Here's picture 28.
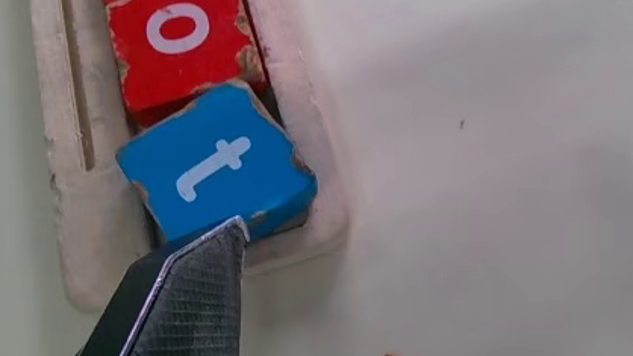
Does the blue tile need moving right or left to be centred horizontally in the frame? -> right
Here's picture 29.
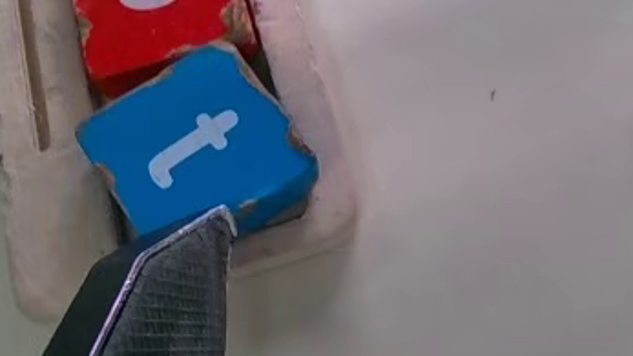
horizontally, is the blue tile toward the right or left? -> left
